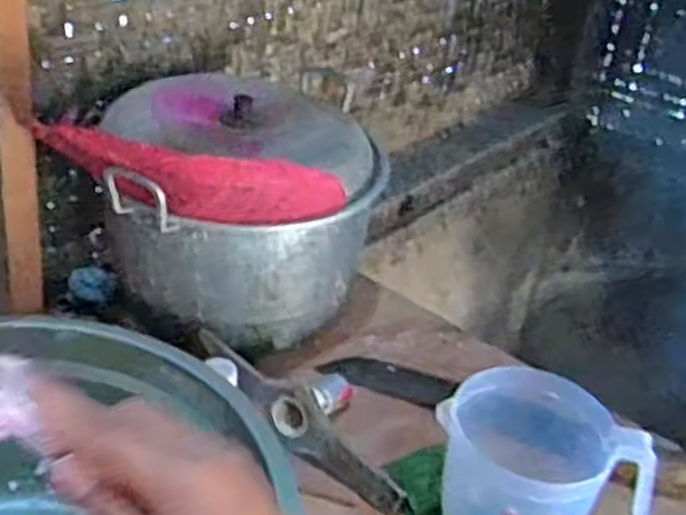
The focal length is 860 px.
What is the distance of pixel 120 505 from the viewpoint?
308 millimetres

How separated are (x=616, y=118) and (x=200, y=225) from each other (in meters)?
1.331

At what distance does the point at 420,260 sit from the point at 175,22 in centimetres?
72.6

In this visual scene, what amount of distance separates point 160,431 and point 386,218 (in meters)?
1.182

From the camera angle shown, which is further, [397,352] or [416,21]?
[416,21]

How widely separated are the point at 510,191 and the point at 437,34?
1.532 feet

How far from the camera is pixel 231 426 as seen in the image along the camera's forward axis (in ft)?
2.151

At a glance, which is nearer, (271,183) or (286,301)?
(271,183)

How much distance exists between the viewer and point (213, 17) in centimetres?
109.6

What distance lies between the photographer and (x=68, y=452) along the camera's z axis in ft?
1.012

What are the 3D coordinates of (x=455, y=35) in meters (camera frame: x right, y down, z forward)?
(0.202, -0.399, 1.554)

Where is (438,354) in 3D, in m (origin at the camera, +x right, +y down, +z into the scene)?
(0.111, 0.114, 1.008)

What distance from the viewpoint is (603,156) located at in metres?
1.822

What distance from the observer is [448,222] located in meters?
1.619

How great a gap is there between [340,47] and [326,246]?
0.540 m

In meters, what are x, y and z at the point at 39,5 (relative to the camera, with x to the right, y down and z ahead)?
(-0.324, -0.269, 0.903)

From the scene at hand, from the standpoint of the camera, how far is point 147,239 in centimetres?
84.5

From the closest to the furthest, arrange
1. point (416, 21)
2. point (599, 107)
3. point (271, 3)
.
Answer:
point (271, 3) → point (416, 21) → point (599, 107)

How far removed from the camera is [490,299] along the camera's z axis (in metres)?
1.868

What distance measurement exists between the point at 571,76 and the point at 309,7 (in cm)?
86.9

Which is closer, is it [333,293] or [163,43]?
[333,293]

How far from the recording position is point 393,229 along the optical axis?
1519mm

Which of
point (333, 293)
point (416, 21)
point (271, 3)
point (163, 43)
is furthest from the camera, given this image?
point (416, 21)
